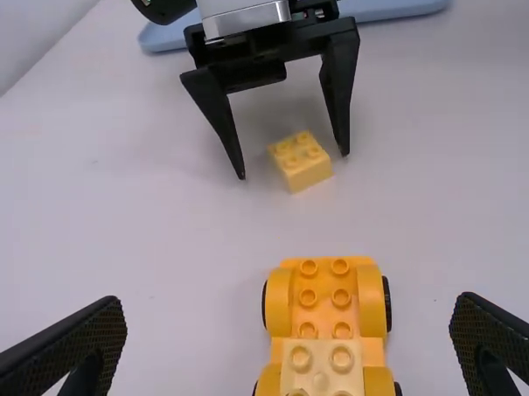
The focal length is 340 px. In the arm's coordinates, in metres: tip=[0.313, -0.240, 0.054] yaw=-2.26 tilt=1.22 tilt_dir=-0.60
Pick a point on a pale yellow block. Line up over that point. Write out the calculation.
Pale yellow block: at (320, 367)
Spot straight below the gripper: (320, 366)
Gap right in the image ≈ 0.000 m
Gap up in the image ≈ 0.000 m
Image right, in the arm's axes = (cos(yaw), sin(yaw)) = (cos(-2.26), sin(-2.26)) = (-0.636, -0.772)
Image up, in the arm's axes = (-sin(yaw), cos(yaw)) = (0.772, -0.636)
Move = gap right × image right + gap up × image up = 0.000 × (-0.636, -0.772) + 0.000 × (0.772, -0.636) = (0.000, 0.000) m
Target = tip + move = (0.313, -0.240) + (0.000, 0.000) = (0.313, -0.240) m
Length of the move = √(0.000² + 0.000²) = 0.000 m
Lined up before the move (within 0.02 m)? 0.000 < 0.02, so yes
